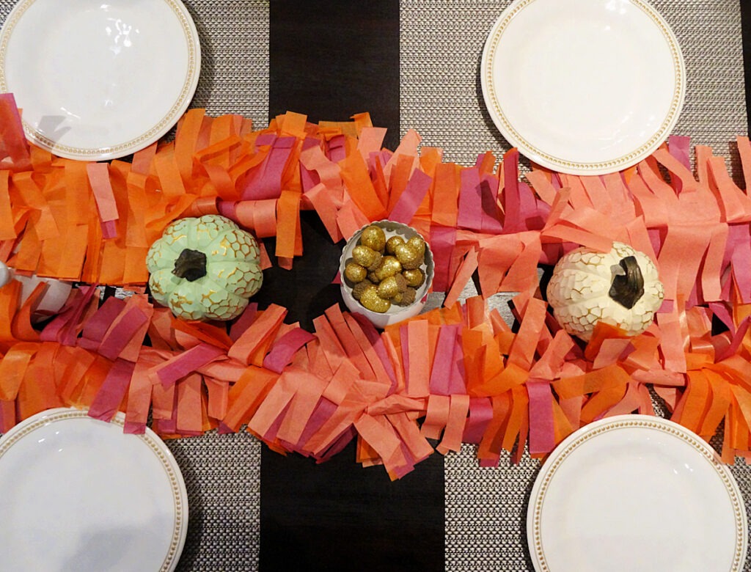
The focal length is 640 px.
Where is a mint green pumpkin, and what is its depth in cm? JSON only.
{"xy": [204, 268], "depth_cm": 76.6}
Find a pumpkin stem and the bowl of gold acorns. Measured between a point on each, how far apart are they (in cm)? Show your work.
Pumpkin stem: at (628, 284), depth ≈ 75.2 cm
Bowl of gold acorns: at (386, 273), depth ≈ 76.7 cm
Offset in the image plane ≈ 28.3 cm
Depth offset = 76.7 - 75.2 = 1.5 cm
Total distance = √(offset in the image plane² + depth offset²) = √(28.3² + 1.5²) = 28.3 cm
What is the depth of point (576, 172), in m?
0.888
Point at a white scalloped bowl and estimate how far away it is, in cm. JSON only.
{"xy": [394, 309], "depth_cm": 78.3}
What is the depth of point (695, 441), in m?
0.850
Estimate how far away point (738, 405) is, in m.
0.844
